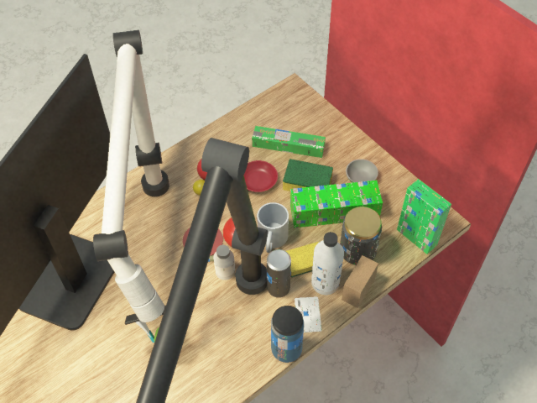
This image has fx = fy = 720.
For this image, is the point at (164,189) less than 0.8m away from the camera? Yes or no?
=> no
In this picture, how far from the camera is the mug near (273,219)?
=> Around 1.75m.
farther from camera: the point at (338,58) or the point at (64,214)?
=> The point at (338,58) is the farther one.
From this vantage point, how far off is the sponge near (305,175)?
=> Estimated at 1.80m.
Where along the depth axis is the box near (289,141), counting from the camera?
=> Maybe 1.87m.
